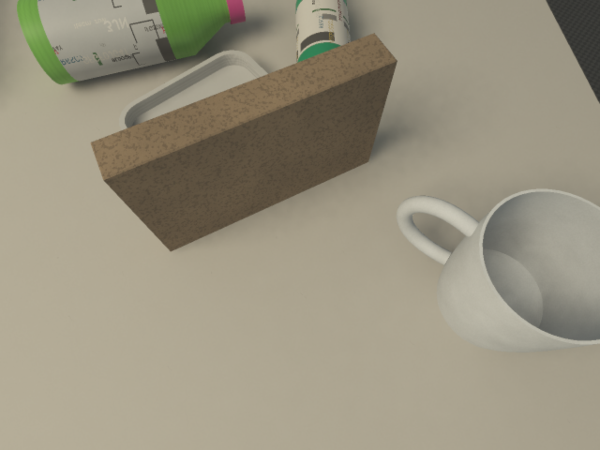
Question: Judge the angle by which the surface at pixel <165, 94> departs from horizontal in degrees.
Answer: ~88°

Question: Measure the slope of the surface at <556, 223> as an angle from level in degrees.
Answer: ~89°

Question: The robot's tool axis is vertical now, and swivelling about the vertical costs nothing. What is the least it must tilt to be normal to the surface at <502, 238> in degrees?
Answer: ~84°

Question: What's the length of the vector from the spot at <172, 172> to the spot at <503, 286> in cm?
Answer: ~22.2 centimeters

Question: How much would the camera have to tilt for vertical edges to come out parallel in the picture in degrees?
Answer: ~66°

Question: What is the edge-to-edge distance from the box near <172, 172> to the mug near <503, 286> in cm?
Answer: ~5.8 centimeters

